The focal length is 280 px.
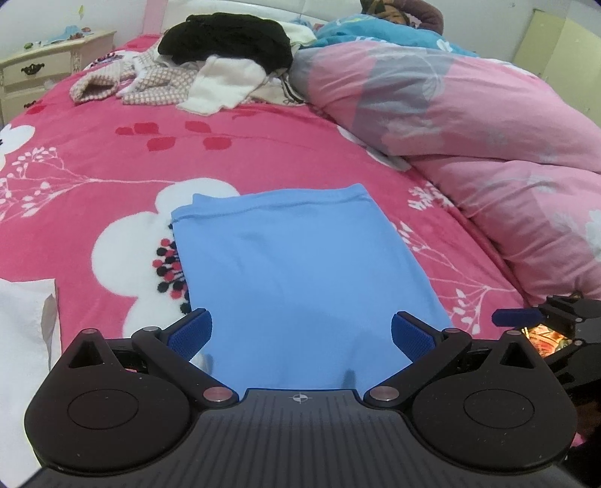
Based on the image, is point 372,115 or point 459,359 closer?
point 459,359

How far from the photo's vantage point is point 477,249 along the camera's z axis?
40.2 cm

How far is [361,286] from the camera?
0.898 ft

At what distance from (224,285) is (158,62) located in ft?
1.952

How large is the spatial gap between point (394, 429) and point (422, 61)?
1.800ft

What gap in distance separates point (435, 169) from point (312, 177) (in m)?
0.242

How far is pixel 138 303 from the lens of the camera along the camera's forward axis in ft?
0.682

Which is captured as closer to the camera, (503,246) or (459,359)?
(459,359)

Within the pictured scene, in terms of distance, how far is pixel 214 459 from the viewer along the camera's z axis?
0.130 feet

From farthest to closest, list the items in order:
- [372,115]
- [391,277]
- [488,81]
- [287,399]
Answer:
[372,115], [488,81], [391,277], [287,399]

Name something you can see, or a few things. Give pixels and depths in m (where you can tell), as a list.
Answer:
- light blue garment (300, 270): 0.267 m
- pink flowered bedspread (112, 158): 0.316 m
- nightstand (41, 71)
- bulky pink duvet (469, 124): 0.372 m

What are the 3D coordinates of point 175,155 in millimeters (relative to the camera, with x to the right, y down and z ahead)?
(-181, -133, 360)

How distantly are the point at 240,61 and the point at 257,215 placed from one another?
441mm

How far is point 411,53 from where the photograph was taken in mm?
409

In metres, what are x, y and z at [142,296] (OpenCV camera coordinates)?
(-0.138, 0.041, 0.213)

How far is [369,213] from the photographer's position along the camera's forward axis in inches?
13.49

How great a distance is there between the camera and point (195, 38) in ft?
1.504

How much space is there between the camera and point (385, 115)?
1.526 ft
